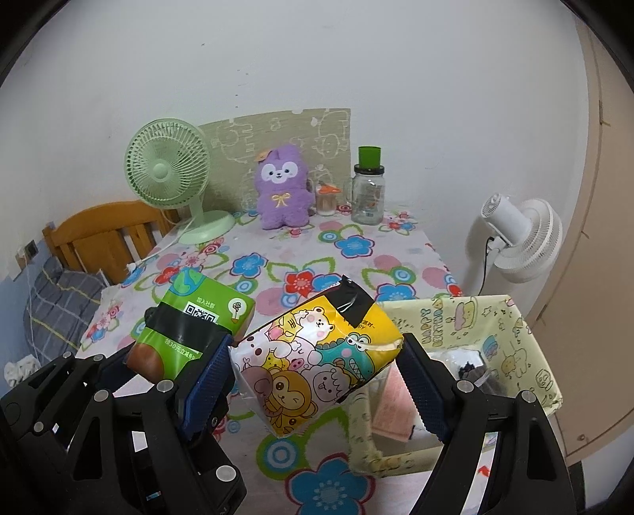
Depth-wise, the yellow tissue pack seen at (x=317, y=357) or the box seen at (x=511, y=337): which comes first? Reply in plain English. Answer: The yellow tissue pack.
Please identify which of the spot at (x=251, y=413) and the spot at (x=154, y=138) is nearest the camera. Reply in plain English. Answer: I'd say the spot at (x=251, y=413).
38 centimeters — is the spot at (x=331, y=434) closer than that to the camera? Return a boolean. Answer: True
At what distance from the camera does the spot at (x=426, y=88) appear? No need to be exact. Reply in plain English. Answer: 48 centimeters, roughly.
